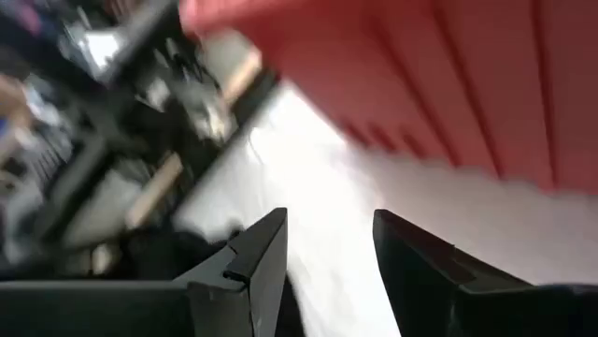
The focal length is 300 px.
Q: Depth estimate for the spot at pixel 335,139, please.
A: Maybe 36.2 centimeters.
Q: what depth is the spot at pixel 417,197 at
A: 26.4 centimeters.
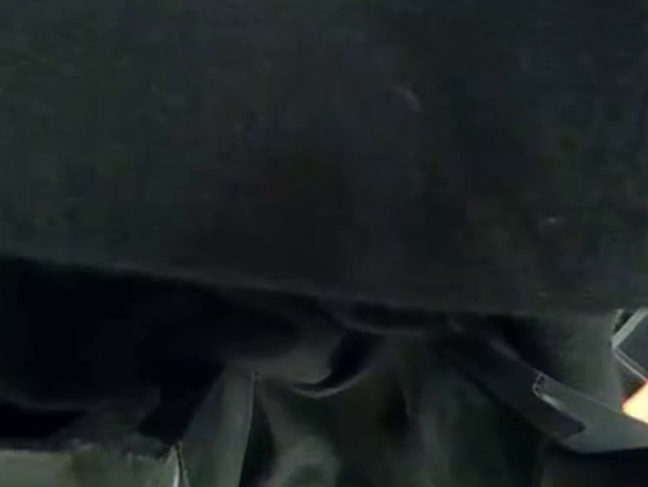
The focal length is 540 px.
Q: Depth estimate for the spot at pixel 211,307, please.
A: Maybe 9.4 centimeters.
Q: what depth is the spot at pixel 475,373 at
A: 7.7 centimeters.
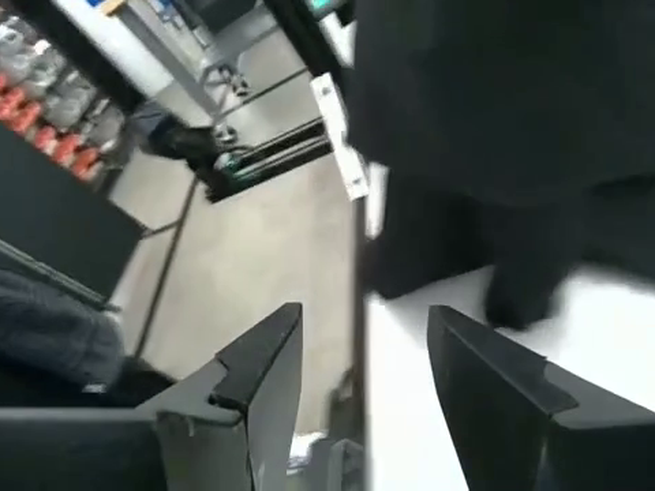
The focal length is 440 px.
Q: Depth estimate for the spot at pixel 644,389, please.
A: Maybe 27.8 centimeters.
Q: what depth is the spot at pixel 235,393 at
A: 6.2 centimeters.
